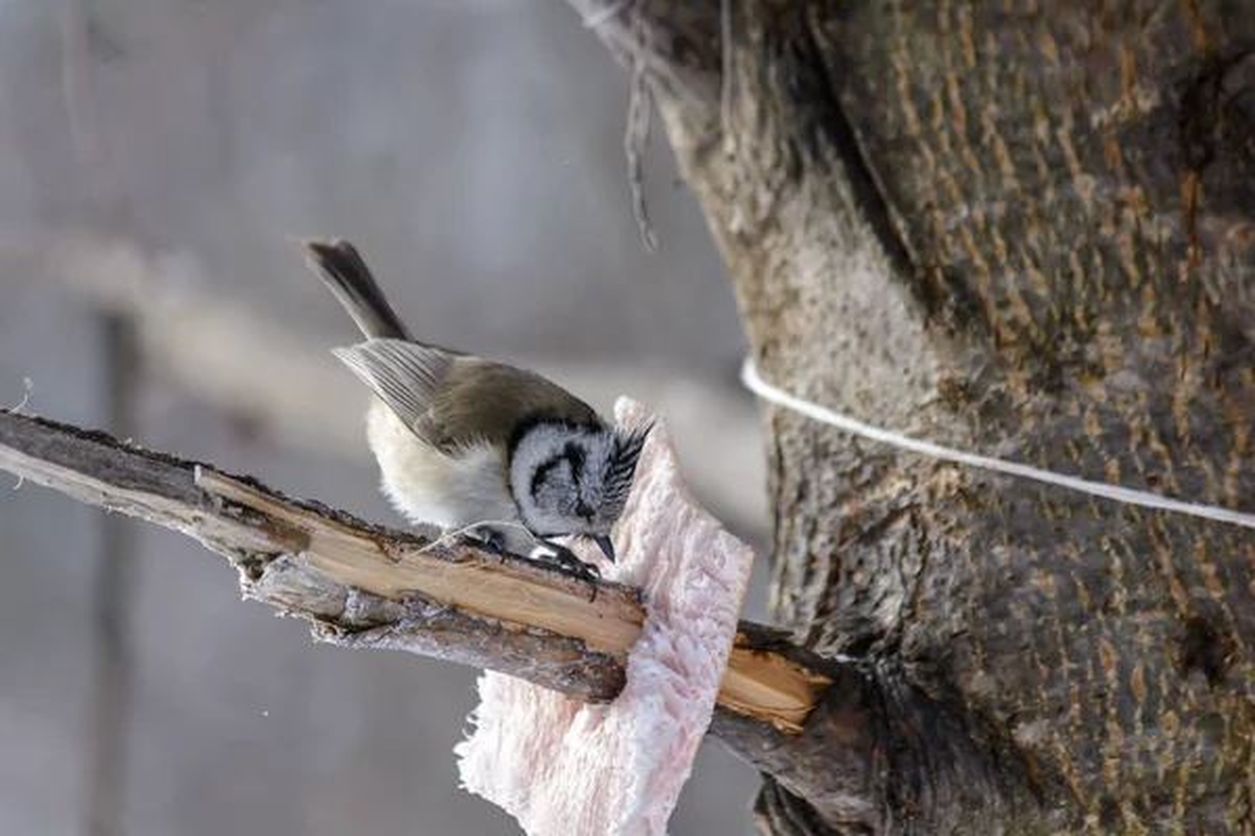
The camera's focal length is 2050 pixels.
- Is distance camera to the small twig @ [634, 153] smaller than 200 millimeters?
- no
- Find the depth of the bird @ [477, 433]. (in millimeters) Reply in plain English.
- The camera is 499 millimeters from the bird @ [477, 433].
- Find the distance between pixel [1055, 143] and the camera. (in millimeters) Reply in plain English.
- About 380 millimeters from the camera.
- From the camera, how far is pixel [1239, 465], in millimeters? Reply in plain English.
- About 373 millimeters.
